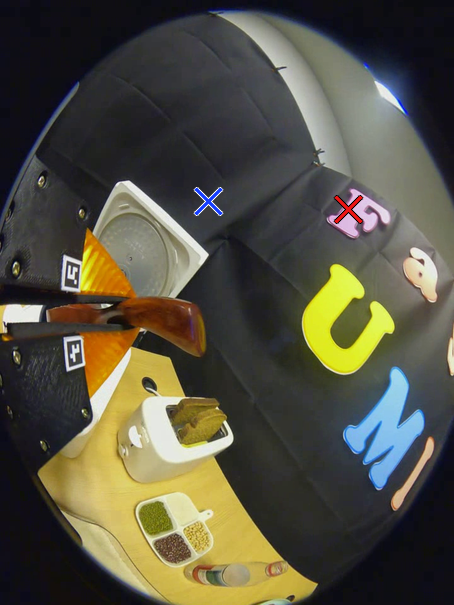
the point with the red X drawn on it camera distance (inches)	27.3
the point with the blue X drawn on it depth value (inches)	31.9
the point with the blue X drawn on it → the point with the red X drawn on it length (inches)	28.9
